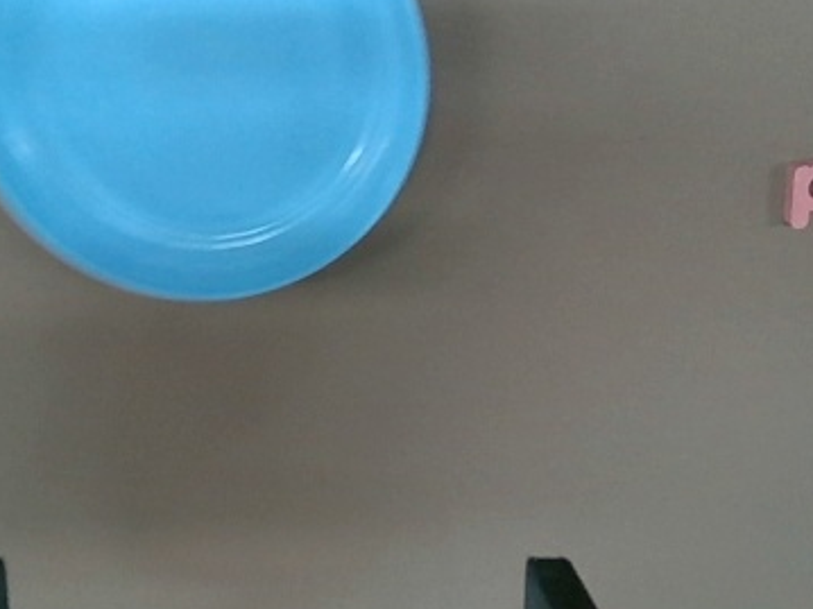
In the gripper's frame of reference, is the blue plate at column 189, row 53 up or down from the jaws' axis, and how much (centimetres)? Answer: up 12.6 centimeters
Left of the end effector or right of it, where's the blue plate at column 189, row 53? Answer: left
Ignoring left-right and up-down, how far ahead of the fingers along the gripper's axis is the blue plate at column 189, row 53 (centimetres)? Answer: 22.9 centimeters
